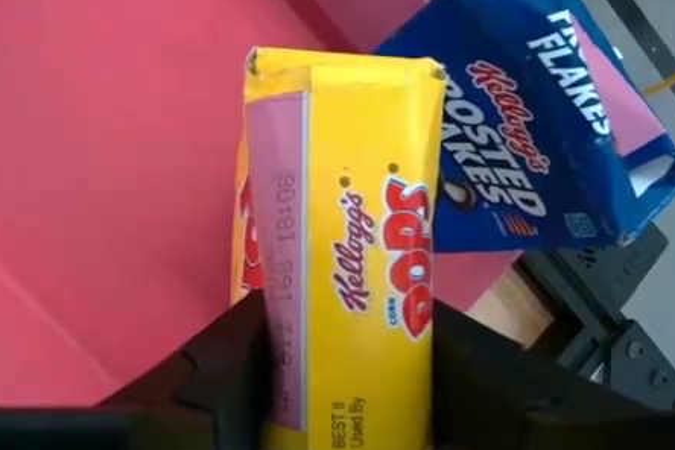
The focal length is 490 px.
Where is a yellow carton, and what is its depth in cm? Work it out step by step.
Position in the image: (351, 253)
Edge pixels: (260, 266), (430, 266)
Apparent size = 430 - 260 = 170 px
Actual size ≈ 2.8 cm
Depth = focal length * actual size / apparent size = 490 * 2.8 / 170 = 8.1 cm
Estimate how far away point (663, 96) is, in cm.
132.6
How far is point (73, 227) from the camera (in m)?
0.20
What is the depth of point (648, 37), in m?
1.31
